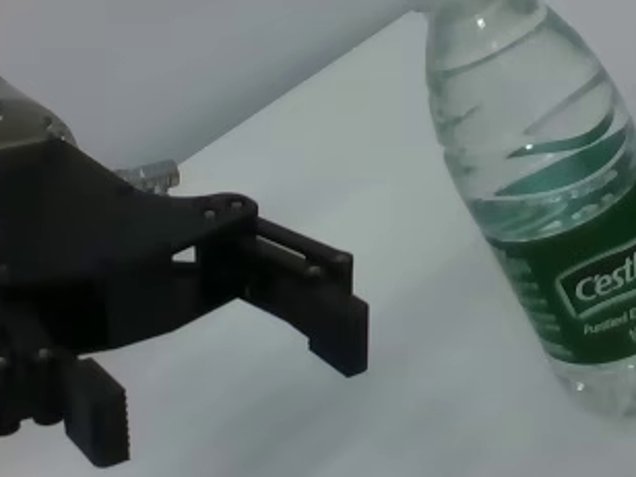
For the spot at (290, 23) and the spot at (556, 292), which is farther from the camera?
The spot at (290, 23)
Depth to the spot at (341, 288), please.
31.5 cm
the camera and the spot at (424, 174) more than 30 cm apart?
Yes
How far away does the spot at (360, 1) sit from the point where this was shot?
88.2 cm
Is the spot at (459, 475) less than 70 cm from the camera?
Yes
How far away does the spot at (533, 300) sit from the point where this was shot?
40.6 cm
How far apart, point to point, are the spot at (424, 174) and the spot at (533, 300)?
26.0 cm
